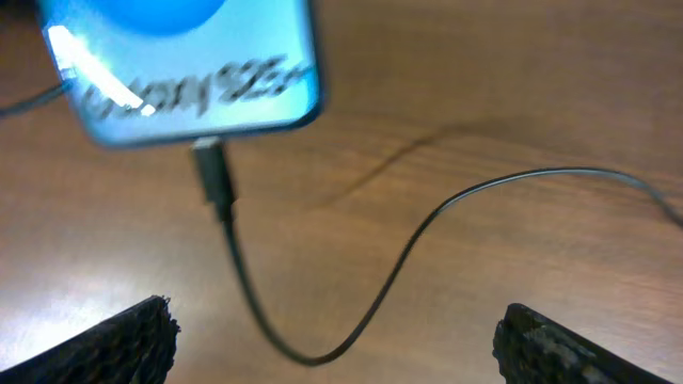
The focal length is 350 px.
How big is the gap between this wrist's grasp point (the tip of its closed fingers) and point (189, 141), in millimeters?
65

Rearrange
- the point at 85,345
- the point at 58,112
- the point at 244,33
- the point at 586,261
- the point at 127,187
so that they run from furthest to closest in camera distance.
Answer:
the point at 58,112 > the point at 127,187 > the point at 586,261 > the point at 244,33 > the point at 85,345

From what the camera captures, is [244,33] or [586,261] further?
[586,261]

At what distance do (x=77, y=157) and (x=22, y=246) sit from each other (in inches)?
4.48

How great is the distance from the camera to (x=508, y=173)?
31.8 centimetres

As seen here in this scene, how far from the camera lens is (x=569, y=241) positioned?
0.303m

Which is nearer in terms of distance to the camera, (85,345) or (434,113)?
(85,345)

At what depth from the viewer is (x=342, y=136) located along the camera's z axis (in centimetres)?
34.4

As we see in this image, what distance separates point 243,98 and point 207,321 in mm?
308

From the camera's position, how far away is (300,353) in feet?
1.057

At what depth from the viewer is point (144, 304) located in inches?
3.36

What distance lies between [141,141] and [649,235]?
383 millimetres

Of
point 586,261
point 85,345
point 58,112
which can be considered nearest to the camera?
point 85,345

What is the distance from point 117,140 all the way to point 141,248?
30.0 cm

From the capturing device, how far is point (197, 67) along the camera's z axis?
9.0cm

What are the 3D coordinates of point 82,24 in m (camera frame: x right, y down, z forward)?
(-0.068, -0.044, 0.091)

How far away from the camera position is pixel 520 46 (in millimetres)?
333

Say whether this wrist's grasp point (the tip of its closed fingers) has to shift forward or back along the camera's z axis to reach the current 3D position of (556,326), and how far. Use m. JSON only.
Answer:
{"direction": "back", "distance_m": 0.019}

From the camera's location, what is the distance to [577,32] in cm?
32.7

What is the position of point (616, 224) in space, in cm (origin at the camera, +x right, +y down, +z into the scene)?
(24.3, 2.9, 30.0)

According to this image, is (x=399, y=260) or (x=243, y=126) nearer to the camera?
(x=243, y=126)

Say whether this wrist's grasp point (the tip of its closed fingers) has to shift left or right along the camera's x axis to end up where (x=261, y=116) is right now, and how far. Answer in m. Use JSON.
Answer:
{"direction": "left", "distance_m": 0.020}

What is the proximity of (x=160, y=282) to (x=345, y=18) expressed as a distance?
332 millimetres

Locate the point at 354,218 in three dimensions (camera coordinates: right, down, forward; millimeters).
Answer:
(16, 26, 332)

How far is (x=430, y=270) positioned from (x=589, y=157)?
17.6 centimetres

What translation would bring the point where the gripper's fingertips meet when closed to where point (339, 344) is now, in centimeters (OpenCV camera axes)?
(0.2, 10.6, 22.4)

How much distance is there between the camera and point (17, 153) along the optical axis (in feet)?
1.295
